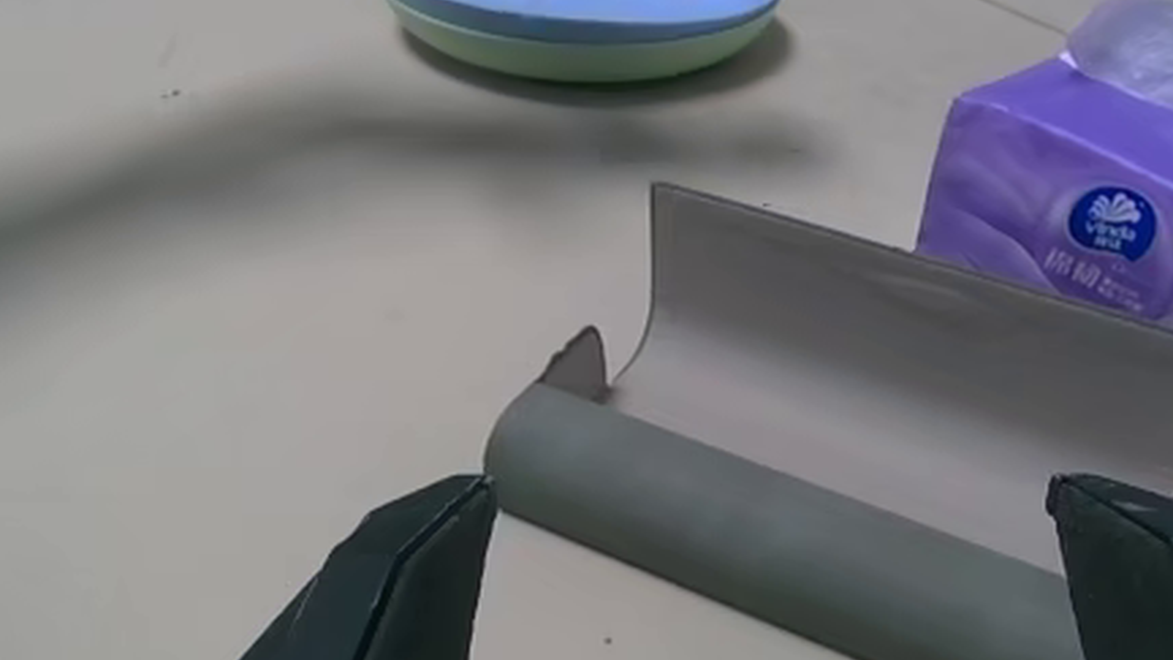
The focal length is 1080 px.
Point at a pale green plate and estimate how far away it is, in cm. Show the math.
Pixel: (533, 58)
Opposite edges: (415, 36), (740, 50)
Size in pixels = sqrt((740 - 415)**2 + (50 - 36)**2) = 325 px
Real size ~ 14.4 cm
Depth = focal length * real size / size in pixels = 1080 * 14.4 / 325 = 47.9 cm
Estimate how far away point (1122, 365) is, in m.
0.259
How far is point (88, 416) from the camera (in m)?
0.271
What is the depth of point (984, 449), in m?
0.288
